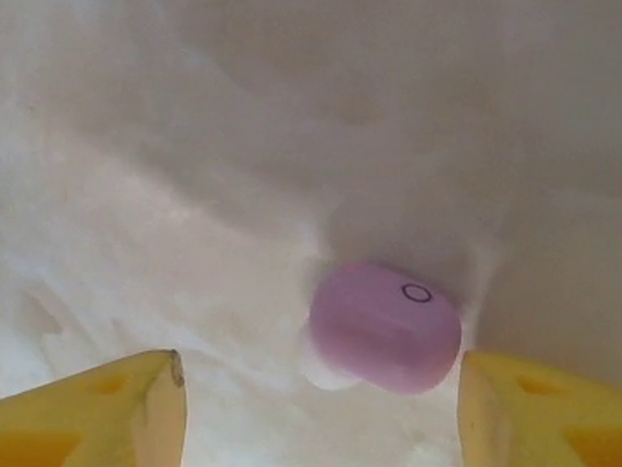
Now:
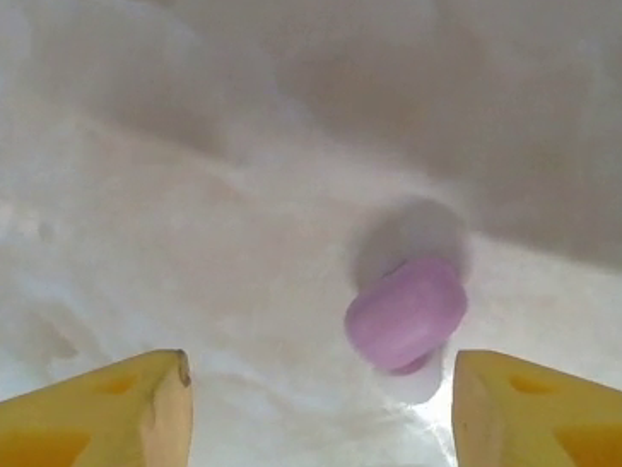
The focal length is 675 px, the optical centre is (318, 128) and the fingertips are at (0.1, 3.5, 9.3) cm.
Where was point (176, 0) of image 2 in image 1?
out of view
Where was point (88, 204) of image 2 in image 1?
[43, 181]
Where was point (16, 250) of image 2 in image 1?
out of view
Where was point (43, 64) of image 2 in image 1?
out of view
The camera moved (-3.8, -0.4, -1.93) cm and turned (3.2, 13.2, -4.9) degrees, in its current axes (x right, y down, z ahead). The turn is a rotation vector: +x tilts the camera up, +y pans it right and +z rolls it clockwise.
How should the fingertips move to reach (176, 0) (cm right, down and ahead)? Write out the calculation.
Same point in image 1: out of view, so can't triangulate
Depth by eye ≈ 12.2 cm
Right of the camera = (x - centre x) × depth / focal length = (176 - 318) × 12.2 / 675 = -2.6 cm
Down from the camera = (y - centre y) × depth / focal length = (0 - 128) × 12.2 / 675 = -2.3 cm
Offset = (right, down, depth) - fingertips = (-2.6, -2.3, 12.2) - (0.1, 3.5, 9.3) = (-2.7, -5.8, 2.9) cm
Is that point where the fingertips would close? no
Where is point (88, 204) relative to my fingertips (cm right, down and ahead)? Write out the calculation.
Same point in image 1: (43, 181)
Lens distortion: small
Without the rotation = (43, 181) rotated by (-3.2, -13.2, 4.9) degrees = (-169, 195)
Shift in x = -169 - 88 = -257 px
Pixels from centre = -169 - 318 = -487 px
Depth = (focal length × move right - pixels from centre × move ahead) / shift = (675 × (-3.8) - (-487) × (-1.93)) / (-257) = (-2565 - 939.91) / (-257) = -3504.91 / (-257) = 13.6 cm
Right of the camera = (x - centre x) × depth / focal length = (88 - 318) × 13.6 / 675 = -4.6 cm
Down from the camera = (y - centre y) × depth / focal length = (204 - 128) × 13.6 / 675 = 1.5 cm
Offset = (right, down, depth) - fingertips = (-4.6, 1.5, 13.6) - (0.1, 3.5, 9.3) = (-4.7, -2.0, 4.3) cm
Is that point where the fingertips would close? no
